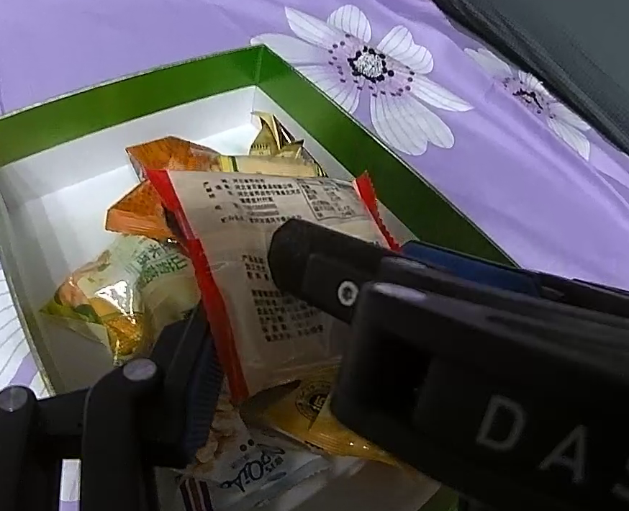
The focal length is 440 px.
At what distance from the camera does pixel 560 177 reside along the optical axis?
1.289 ft

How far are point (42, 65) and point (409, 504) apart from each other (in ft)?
1.358

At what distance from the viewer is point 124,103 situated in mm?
233

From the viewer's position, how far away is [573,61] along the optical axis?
20.15 inches

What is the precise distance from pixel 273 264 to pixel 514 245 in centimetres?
26.8

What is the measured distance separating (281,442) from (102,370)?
9.2 cm

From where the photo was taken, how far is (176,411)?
7.5 cm

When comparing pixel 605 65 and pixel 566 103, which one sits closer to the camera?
pixel 605 65

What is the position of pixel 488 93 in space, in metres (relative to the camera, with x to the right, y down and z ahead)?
(0.197, -0.176, 0.446)

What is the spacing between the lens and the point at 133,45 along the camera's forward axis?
34.8cm

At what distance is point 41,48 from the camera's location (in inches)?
12.48

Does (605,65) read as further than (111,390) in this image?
Yes

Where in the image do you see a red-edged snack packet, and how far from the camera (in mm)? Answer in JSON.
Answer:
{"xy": [242, 281], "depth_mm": 106}

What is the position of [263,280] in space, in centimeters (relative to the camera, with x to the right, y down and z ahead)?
(-1.2, 0.6, 10.9)

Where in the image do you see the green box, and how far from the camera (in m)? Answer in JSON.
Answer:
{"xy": [113, 98], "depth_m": 0.225}

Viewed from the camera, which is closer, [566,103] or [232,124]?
[232,124]

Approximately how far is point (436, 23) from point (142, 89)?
0.511m

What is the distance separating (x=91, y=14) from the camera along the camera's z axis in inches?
14.06

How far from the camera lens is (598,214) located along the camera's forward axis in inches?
14.83
